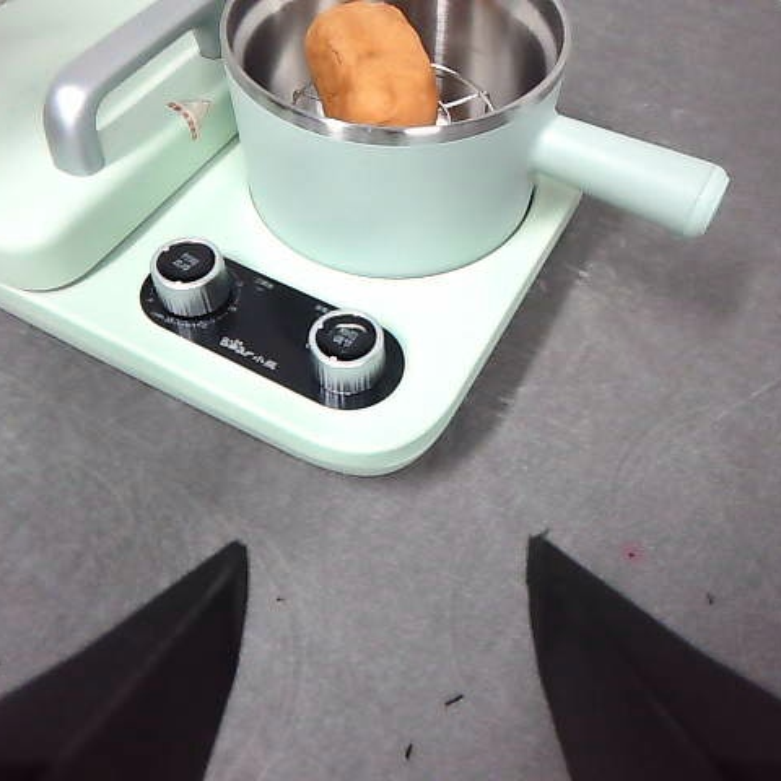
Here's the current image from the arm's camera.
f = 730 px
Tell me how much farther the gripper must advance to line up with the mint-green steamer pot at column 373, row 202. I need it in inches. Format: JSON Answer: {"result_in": 9}
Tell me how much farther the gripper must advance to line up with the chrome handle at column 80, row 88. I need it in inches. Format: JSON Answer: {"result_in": 10}
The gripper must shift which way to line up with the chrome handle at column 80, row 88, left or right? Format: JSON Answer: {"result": "left"}
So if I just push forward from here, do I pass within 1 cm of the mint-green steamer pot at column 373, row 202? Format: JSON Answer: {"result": false}
